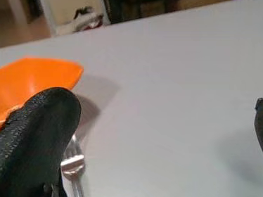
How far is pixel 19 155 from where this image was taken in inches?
2.53

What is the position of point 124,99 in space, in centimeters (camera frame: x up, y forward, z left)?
(-0.1, 42.1, 0.9)

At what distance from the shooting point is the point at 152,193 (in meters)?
0.269

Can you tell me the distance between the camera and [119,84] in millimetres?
462

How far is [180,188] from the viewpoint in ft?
0.879

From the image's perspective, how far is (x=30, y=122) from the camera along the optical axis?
72mm

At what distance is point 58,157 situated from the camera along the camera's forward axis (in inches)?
3.34

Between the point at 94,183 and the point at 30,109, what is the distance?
0.228 m

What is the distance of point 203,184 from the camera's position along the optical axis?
0.267 m

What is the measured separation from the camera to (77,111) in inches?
4.00

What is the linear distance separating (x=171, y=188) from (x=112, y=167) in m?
0.070

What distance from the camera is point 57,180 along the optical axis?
85 millimetres

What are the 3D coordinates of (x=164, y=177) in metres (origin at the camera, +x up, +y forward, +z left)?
(-0.077, 0.283, -0.033)

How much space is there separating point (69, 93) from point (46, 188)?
0.105 feet

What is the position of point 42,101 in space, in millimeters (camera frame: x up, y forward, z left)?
(-1, 83, 25)
